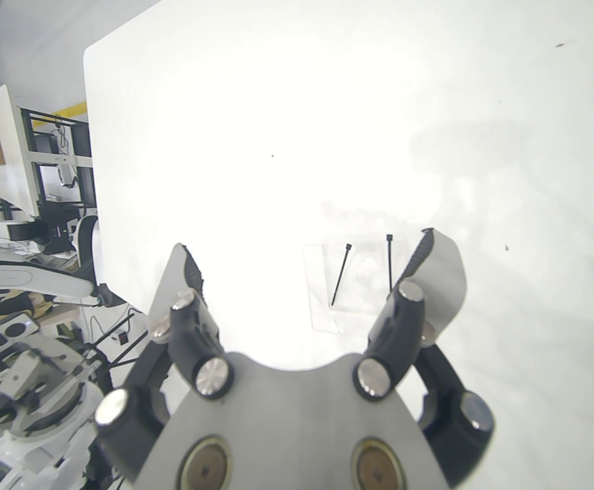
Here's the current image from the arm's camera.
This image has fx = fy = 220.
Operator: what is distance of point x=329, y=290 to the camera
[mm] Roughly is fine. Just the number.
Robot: 246
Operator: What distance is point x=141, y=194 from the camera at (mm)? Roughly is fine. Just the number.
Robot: 419
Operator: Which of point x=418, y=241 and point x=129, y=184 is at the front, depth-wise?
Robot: point x=418, y=241
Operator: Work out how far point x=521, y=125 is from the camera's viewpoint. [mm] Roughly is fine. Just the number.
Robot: 152
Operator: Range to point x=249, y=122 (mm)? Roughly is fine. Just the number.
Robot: 265
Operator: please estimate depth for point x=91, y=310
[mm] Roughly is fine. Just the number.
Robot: 2667
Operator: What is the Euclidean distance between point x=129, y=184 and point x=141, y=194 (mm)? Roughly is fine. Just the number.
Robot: 50
